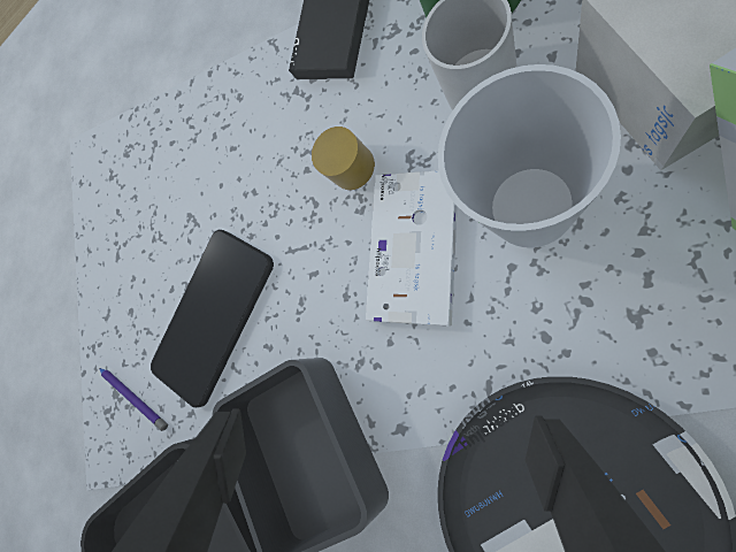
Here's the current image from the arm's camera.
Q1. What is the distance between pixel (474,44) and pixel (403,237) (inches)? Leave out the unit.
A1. 6

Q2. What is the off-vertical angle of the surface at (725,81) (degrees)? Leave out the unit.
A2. 0

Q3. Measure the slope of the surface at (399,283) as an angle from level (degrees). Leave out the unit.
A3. 0

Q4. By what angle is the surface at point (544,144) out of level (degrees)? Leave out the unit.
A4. 83

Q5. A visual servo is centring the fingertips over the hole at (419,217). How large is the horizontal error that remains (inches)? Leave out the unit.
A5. 5

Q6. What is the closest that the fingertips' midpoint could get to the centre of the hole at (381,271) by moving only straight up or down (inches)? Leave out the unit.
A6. 4

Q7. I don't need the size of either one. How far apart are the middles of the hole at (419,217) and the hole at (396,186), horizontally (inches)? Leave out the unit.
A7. 1

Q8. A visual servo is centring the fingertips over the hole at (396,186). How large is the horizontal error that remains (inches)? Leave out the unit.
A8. 6

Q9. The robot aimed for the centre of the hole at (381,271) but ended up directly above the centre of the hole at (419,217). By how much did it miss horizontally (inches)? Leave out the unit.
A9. 2

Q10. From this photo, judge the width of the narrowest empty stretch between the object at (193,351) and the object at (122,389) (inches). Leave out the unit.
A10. 1

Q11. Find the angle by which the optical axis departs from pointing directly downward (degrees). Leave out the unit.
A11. 23

